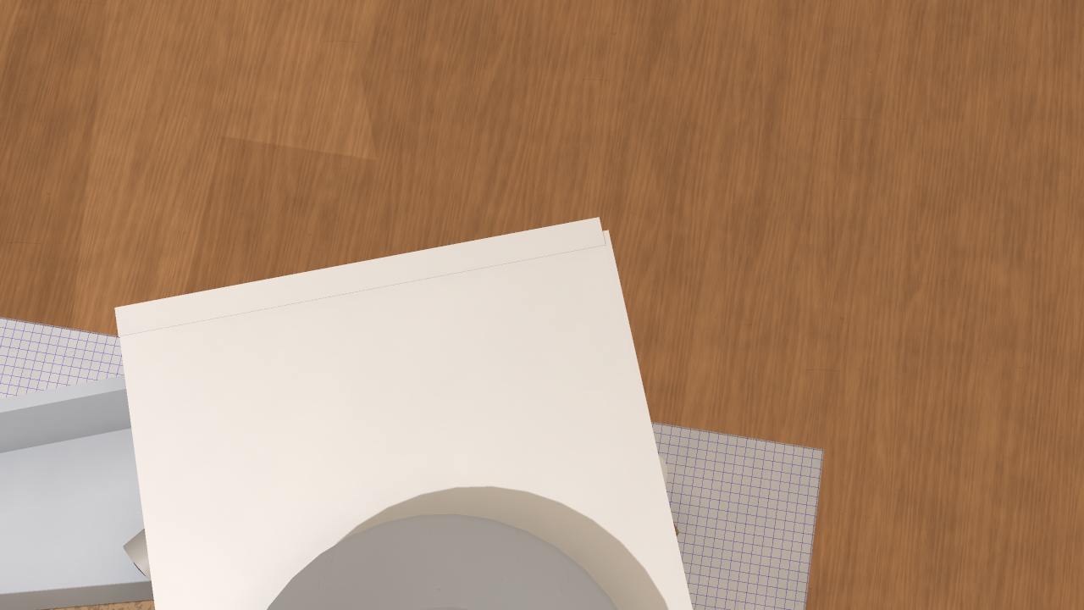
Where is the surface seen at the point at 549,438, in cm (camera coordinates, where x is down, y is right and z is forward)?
(7.1, 0.4, 88.0)

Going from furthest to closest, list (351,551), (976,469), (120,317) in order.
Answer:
1. (976,469)
2. (120,317)
3. (351,551)

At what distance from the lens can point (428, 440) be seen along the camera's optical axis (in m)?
0.880

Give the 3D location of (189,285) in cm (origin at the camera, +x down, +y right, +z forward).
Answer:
(-2.6, -46.6, 218.7)

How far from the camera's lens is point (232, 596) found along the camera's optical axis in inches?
33.69

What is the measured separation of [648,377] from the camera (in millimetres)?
2153

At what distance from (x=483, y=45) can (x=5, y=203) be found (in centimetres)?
68.0

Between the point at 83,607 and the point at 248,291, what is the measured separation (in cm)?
21.6

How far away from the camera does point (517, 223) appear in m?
2.213

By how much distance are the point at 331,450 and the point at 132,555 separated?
0.531ft

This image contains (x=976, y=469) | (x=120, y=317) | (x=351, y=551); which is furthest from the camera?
(x=976, y=469)

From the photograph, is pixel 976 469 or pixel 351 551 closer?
pixel 351 551

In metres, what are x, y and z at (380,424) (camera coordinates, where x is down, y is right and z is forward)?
(0.063, -0.086, 0.882)

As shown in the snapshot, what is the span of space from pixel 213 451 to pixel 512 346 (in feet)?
0.552

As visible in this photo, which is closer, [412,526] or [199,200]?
[412,526]

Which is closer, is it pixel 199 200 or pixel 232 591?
pixel 232 591

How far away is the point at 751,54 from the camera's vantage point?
7.492ft

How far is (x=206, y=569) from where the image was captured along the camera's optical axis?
860mm

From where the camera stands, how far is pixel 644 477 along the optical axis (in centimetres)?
87.4

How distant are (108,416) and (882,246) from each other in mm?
1427

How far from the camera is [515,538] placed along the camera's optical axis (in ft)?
2.762

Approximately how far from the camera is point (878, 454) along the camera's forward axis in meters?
2.124

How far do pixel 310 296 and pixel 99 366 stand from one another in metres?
0.603
